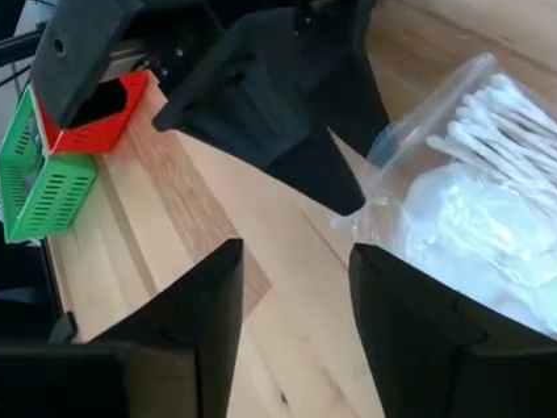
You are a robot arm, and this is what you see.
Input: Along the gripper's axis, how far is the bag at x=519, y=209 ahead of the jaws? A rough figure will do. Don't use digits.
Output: Five centimetres
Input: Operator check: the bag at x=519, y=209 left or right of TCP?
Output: Right
